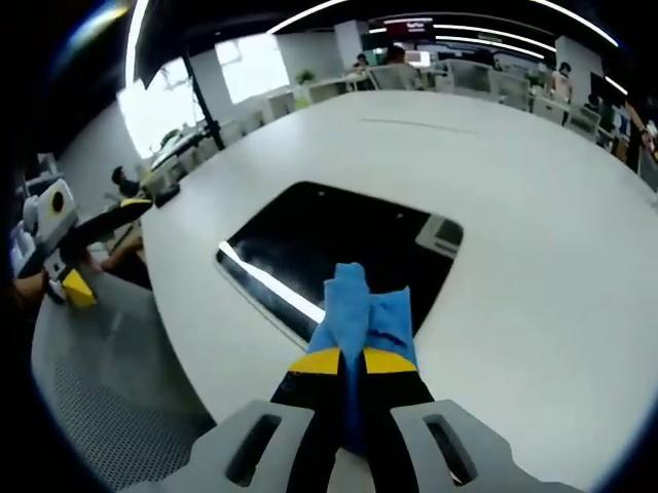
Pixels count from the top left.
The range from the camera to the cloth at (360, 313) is 11.9 cm.
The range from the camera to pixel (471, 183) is 23.2 cm.
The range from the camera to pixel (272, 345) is 14.9 cm.
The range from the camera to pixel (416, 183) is 25.0 cm.
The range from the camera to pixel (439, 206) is 21.4 cm.
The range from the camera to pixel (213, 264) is 22.7 cm.
